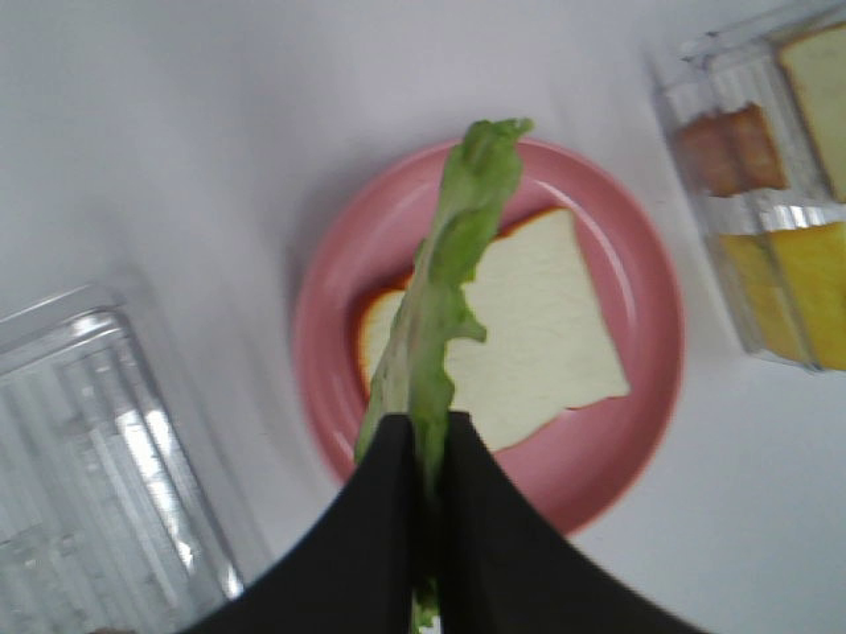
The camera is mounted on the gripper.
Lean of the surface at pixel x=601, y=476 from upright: 38 degrees
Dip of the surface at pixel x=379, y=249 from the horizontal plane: 8 degrees
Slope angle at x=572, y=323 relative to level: 3 degrees
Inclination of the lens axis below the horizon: 73 degrees
